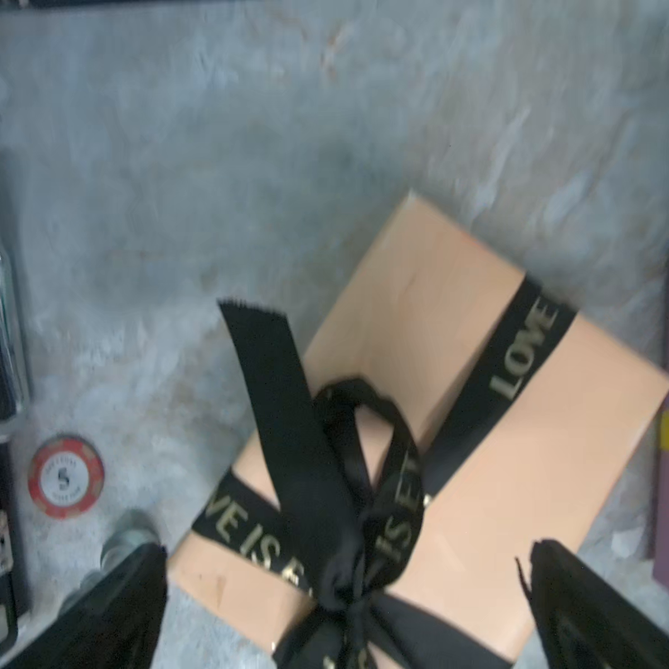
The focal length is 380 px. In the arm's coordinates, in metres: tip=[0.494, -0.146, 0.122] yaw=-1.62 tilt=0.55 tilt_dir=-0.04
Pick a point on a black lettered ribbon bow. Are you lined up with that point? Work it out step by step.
Black lettered ribbon bow: at (352, 528)
Going straight down, the gripper lands at: (347, 504)
Error right in the picture ≈ 0.001 m
Error up in the picture ≈ -0.007 m
Picture right, in the arm's axes = (cos(yaw), sin(yaw)) = (cos(-1.62), sin(-1.62)) = (-0.049, -0.999)
Picture up, in the arm's axes = (-sin(yaw), cos(yaw)) = (0.999, -0.049)
Move = error right * picture right + error up * picture up = 0.001 * (-0.049, -0.999) + (-0.007) * (0.999, -0.049) = (-0.007, -0.001) m
New position = tip + move = (0.494, -0.146) + (-0.007, -0.001) = (0.487, -0.147) m
Length of the move = sqrt((-0.007)^2 + (-0.001)^2) = 0.007 m
Lined up (within 0.02 m)? 0.007 < 0.02, so yes
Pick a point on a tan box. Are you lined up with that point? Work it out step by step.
Tan box: at (415, 314)
Going straight down, the gripper lands at: (347, 504)
Error right in the picture ≈ 0.027 m
Error up in the picture ≈ 0.064 m
Picture right, in the arm's axes = (cos(yaw), sin(yaw)) = (cos(-1.62), sin(-1.62)) = (-0.049, -0.999)
Picture up, in the arm's axes = (-sin(yaw), cos(yaw)) = (0.999, -0.049)
Move = error right * picture right + error up * picture up = 0.027 * (-0.049, -0.999) + 0.064 * (0.999, -0.049) = (0.063, -0.030) m
New position = tip + move = (0.494, -0.146) + (0.063, -0.030) = (0.557, -0.176) m
Length of the move = sqrt(0.063^2 + (-0.030)^2) = 0.070 m
Lined up (within 0.02 m)? 0.070 >= 0.02, so no
